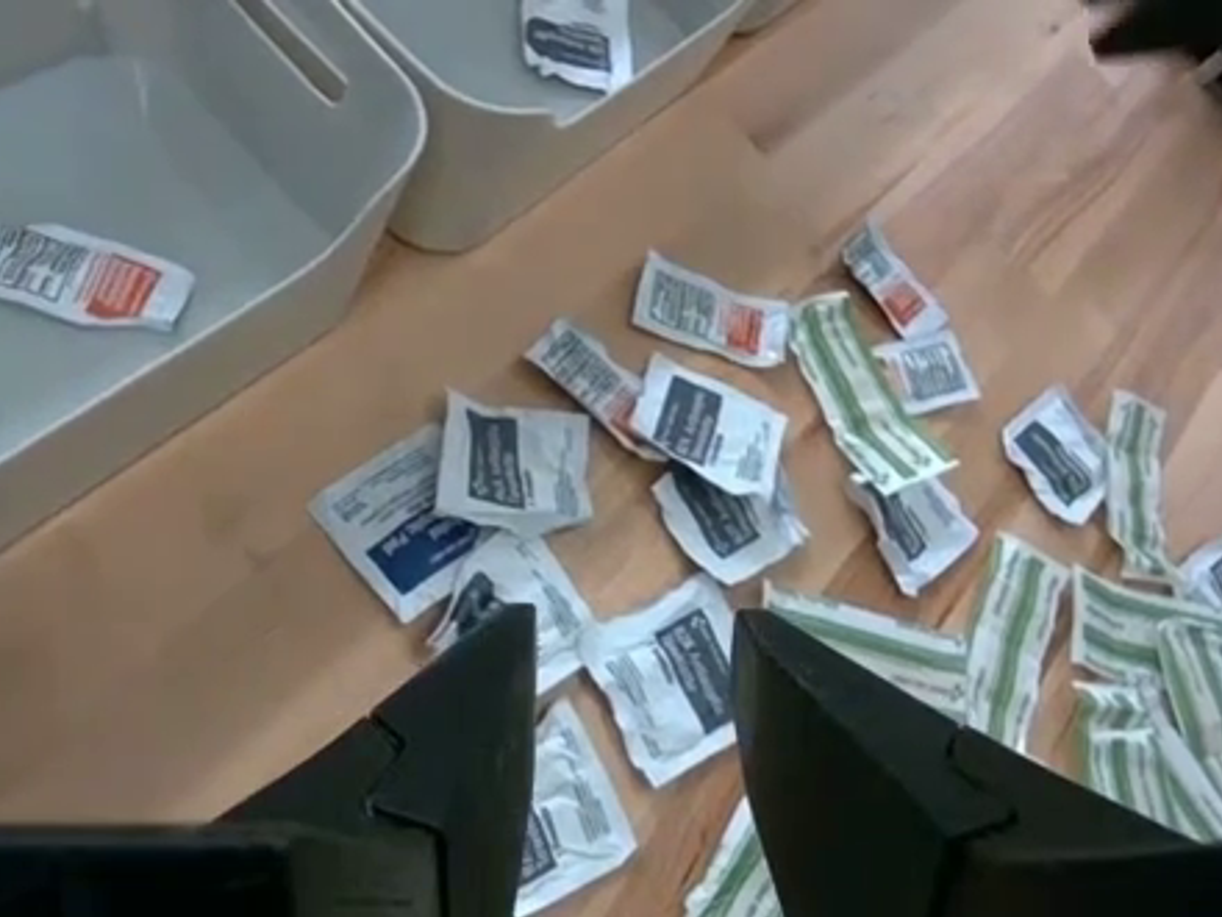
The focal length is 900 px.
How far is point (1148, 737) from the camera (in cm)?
34.0
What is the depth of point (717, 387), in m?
0.33
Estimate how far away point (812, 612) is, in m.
0.32
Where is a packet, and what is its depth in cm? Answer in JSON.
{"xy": [45, 268], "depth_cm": 26.8}
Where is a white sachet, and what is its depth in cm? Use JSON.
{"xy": [701, 418], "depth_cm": 32.4}
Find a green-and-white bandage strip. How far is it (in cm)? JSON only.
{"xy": [884, 443], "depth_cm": 34.7}
